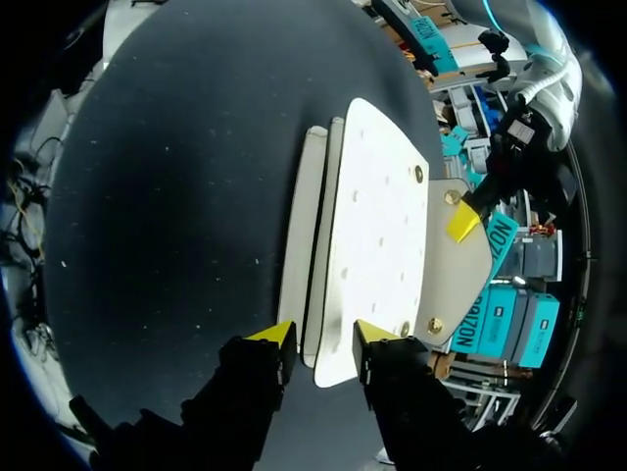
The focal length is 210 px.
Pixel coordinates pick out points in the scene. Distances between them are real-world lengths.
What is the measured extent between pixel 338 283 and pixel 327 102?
0.605ft

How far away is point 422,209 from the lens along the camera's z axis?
186 millimetres

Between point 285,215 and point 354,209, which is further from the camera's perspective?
point 285,215

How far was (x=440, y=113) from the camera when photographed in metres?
2.076

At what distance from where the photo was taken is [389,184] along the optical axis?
151mm

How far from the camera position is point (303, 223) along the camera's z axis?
16.2 centimetres

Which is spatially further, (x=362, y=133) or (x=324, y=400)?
(x=324, y=400)

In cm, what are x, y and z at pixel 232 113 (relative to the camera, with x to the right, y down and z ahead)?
(-6.7, -9.5, 11.9)

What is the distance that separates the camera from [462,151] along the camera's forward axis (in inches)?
73.43

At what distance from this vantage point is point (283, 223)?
0.156m

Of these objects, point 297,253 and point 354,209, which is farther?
point 297,253

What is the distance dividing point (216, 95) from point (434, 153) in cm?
51.6

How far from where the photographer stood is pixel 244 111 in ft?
0.411

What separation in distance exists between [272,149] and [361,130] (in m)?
0.068

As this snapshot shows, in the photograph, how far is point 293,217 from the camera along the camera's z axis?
158 mm

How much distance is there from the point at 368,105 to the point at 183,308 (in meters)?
0.192

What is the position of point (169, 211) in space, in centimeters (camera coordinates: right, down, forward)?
(-9.2, -1.9, 9.8)

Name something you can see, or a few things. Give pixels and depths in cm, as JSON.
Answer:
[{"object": "bag", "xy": [378, 236], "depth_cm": 14.4}]
